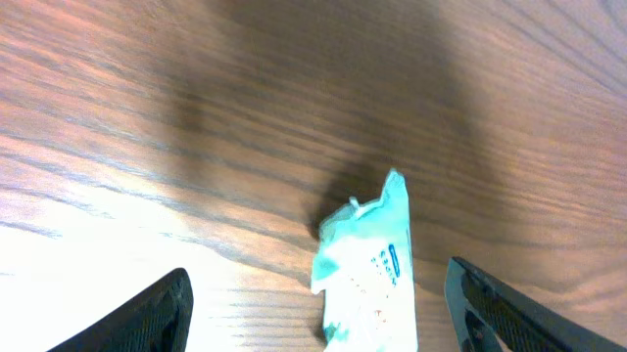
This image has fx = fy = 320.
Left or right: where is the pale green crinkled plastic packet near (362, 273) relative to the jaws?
Right
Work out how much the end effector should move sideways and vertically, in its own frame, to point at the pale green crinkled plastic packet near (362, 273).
Right: 2.5 centimeters; down: 3.5 centimeters
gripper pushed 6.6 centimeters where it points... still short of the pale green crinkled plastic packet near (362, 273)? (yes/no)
No
